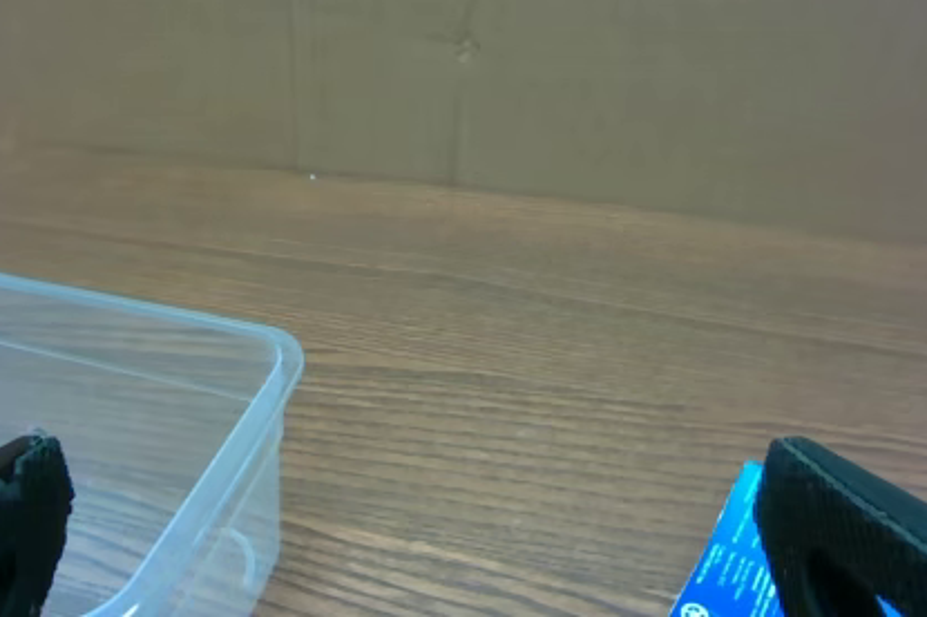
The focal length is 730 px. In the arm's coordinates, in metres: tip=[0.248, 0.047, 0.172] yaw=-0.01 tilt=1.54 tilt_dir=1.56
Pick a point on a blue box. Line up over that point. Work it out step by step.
Blue box: pixel (727, 568)
Where the gripper would land: below the image
Gap right in the image ≈ 0.124 m
Gap up in the image ≈ 0.112 m
Image right, in the arm's axes = (cos(yaw), sin(yaw)) = (cos(-0.01), sin(-0.01)) = (1.000, -0.010)
Image up, in the arm's axes = (-sin(yaw), cos(yaw)) = (0.010, 1.000)
Move = gap right × image right + gap up × image up = 0.124 × (1.000, -0.010) + 0.112 × (0.010, 1.000) = (0.125, 0.111) m
Target = tip + move = (0.248, 0.047) + (0.125, 0.111) = (0.373, 0.158) m
Distance to move = √(0.125² + 0.111²) = 0.167 m
Already lined up (within 0.02 m)? 0.167 ≥ 0.02, so no
